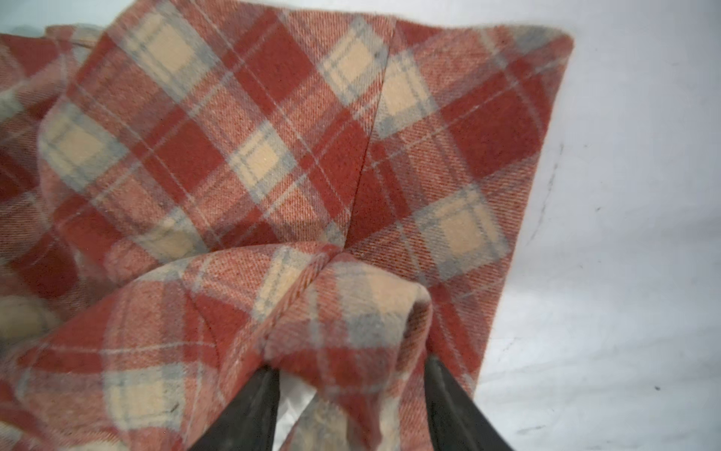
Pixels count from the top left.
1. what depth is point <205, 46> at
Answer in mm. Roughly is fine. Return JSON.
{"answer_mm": 184}
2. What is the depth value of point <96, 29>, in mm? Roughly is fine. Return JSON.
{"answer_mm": 212}
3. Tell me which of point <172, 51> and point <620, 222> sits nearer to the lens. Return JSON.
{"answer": "point <620, 222>"}
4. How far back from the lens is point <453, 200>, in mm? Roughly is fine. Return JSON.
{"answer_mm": 154}
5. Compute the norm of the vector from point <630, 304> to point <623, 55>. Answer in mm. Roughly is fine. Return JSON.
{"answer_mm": 133}
